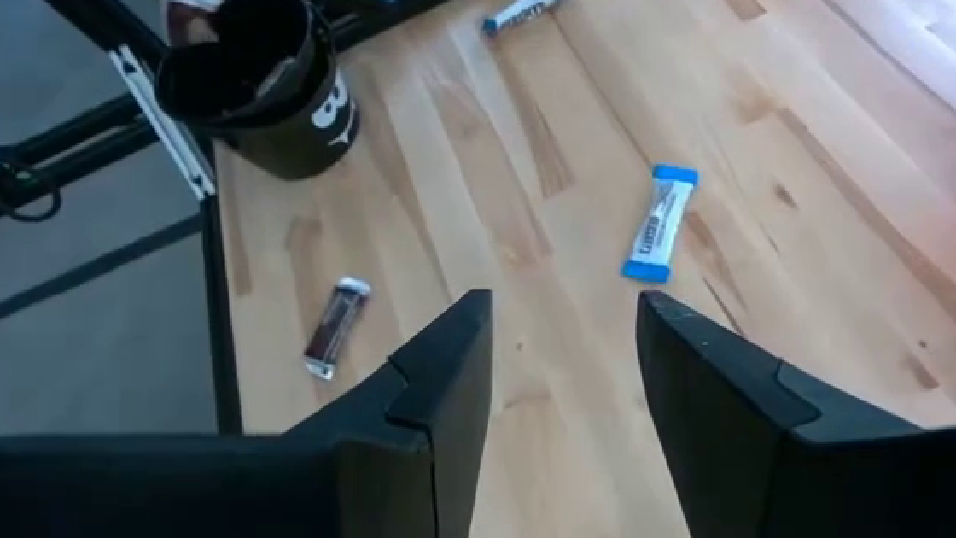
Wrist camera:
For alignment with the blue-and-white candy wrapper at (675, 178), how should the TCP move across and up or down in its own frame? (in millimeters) You'd move 102mm to the right and 55mm down.
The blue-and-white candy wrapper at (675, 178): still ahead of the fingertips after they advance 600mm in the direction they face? no
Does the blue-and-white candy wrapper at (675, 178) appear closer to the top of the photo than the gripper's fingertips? Yes.
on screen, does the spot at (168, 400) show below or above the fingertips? The spot at (168, 400) appears below the fingertips in the photo.
